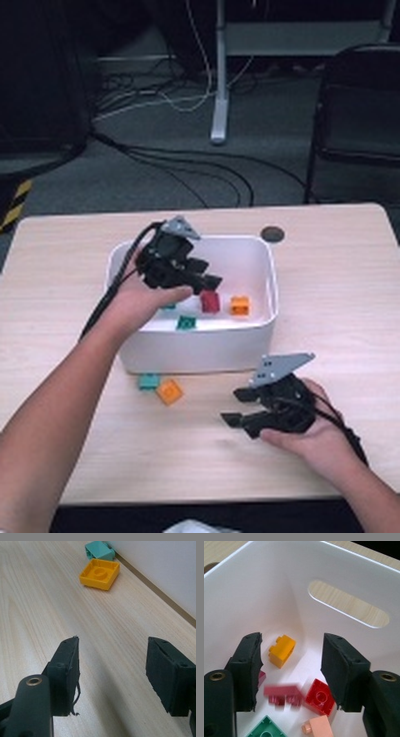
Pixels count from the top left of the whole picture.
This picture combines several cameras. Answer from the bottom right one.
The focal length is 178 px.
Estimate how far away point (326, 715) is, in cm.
18.5
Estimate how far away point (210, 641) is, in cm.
16.0
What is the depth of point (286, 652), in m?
0.218
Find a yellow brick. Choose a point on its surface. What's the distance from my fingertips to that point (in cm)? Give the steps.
Where the fingertips would meet: at (292, 650), depth ~ 11.4 cm
Yellow brick: at (281, 650), depth ~ 21.9 cm
Ahead = object depth - fingertip depth = 21.9 - 11.4 = 10.5 cm
Right of the fingertips ~ -0.4 cm
Down from the fingertips ~ 0.7 cm
Distance = sqrt(ahead**2 + right**2 + down**2) = sqrt(10.5**2 + (-0.4)**2 + 0.7**2) = 10.5 cm
